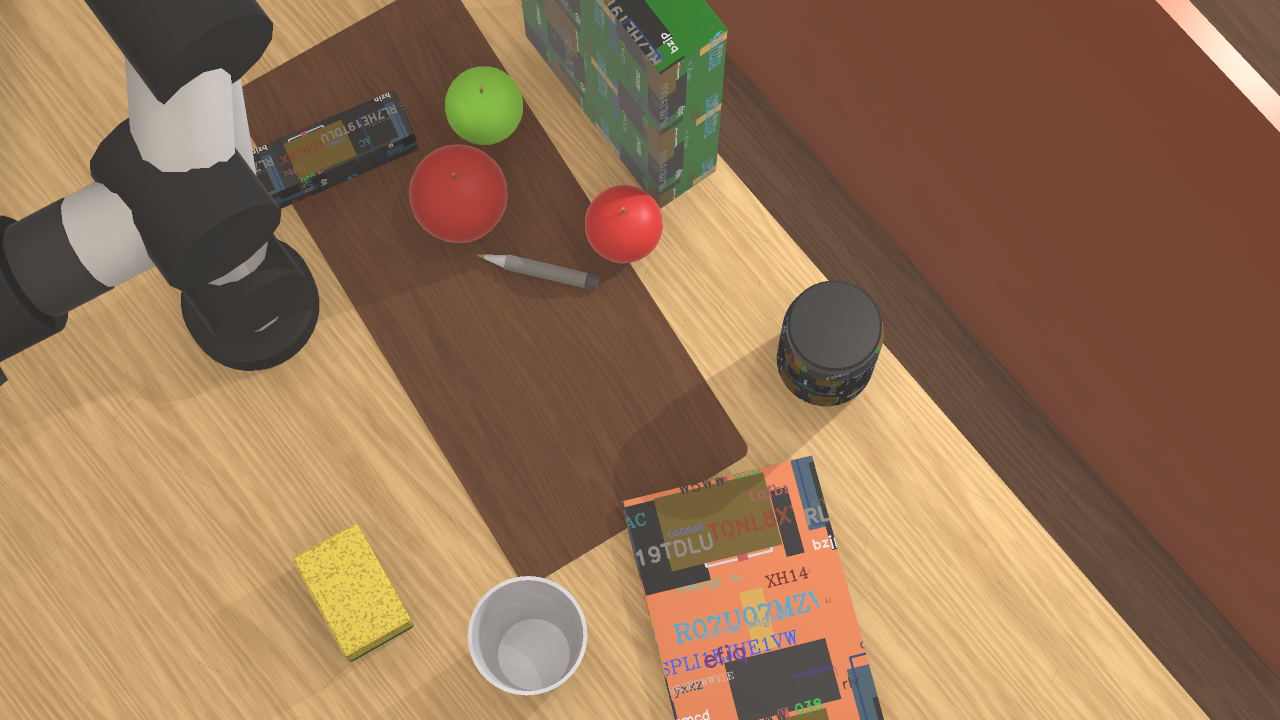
What distance separates the cup near (527, 635) from the jar near (829, 343)?

about 0.33 m

What distance separates the marker near (544, 270) from the sponge near (352, 592)?

about 0.31 m

What distance separates point (421, 122) from point (621, 187)?

about 0.19 m

What distance separates point (970, 250) from point (203, 308)?

about 1.07 m

What distance separates point (794, 489) from point (96, 526)?

about 0.56 m

